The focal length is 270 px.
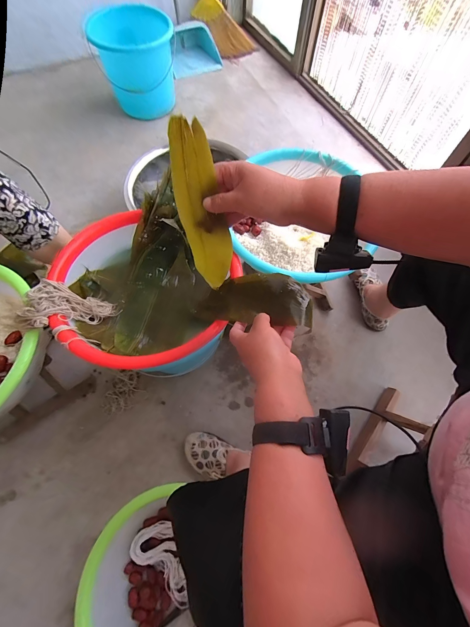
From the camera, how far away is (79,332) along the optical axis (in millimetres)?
515

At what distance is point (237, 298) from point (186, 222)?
139mm

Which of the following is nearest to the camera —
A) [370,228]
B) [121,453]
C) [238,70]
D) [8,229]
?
[370,228]

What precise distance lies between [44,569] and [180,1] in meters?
2.46

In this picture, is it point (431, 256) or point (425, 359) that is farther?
point (425, 359)

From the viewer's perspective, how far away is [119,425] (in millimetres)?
778

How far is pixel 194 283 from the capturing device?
2.019ft

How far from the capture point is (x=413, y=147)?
103.9cm

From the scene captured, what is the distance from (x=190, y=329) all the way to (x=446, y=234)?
0.45m

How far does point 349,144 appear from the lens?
116.6 centimetres

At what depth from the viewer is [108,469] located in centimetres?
73.4

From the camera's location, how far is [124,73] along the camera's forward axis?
1.16 m

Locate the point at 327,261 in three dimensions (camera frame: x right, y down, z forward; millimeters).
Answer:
(121, -67, 353)

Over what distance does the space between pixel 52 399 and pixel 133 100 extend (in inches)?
50.05

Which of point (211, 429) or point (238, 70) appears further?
point (238, 70)

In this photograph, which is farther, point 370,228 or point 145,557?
point 145,557

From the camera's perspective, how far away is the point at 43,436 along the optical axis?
777 mm

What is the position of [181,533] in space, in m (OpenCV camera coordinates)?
(-0.069, 0.291, 0.356)

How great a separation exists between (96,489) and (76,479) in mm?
66

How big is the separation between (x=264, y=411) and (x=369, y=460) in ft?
2.03

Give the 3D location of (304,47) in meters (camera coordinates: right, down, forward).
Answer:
(0.316, -1.195, 1.239)

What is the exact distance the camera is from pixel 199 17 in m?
1.43

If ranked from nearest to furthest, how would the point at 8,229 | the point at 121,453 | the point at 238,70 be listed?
the point at 8,229 < the point at 121,453 < the point at 238,70
